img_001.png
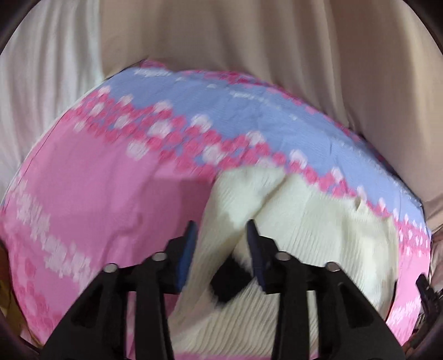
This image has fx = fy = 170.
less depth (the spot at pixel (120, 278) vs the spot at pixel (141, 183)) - The spot at pixel (120, 278)
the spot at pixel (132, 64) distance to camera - 35.9 centimetres
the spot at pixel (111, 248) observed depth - 17.9 centimetres
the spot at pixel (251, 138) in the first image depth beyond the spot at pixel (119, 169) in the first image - 7.4 centimetres
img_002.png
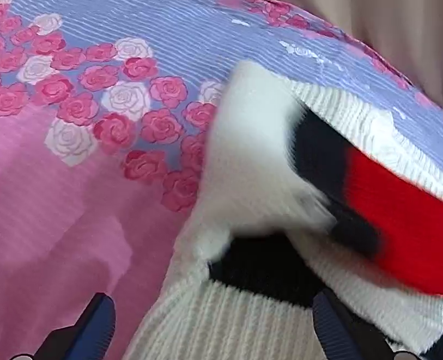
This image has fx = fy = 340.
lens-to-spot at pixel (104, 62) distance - 24.7 centimetres
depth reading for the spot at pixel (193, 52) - 28.3 centimetres
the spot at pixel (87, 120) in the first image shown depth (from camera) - 26.7 centimetres
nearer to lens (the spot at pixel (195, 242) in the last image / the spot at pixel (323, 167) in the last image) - The spot at pixel (195, 242) in the last image
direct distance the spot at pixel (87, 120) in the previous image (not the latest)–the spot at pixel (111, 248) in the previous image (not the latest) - 27.1 centimetres
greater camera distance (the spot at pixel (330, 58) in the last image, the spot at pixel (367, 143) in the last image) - The spot at pixel (330, 58) in the last image
